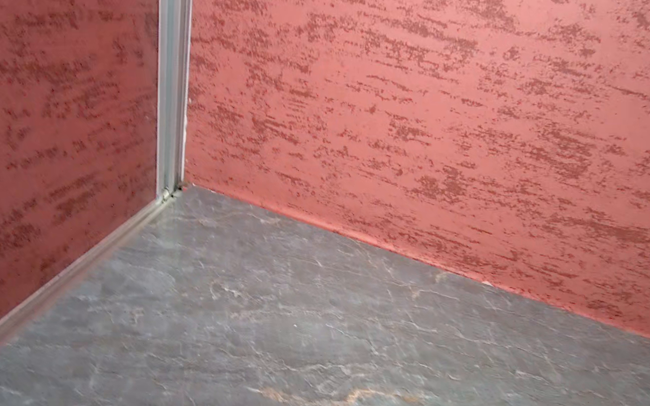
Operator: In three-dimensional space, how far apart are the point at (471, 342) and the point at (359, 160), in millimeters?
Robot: Straight line: 279 mm.
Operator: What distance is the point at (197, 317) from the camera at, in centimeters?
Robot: 33.4 cm, roughly.
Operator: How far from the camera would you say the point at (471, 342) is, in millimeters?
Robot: That's 435 mm.
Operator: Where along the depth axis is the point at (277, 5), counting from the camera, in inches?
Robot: 18.9 in from the camera.
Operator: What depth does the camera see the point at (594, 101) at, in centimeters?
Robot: About 47.5 cm.
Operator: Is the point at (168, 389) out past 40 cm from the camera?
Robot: No
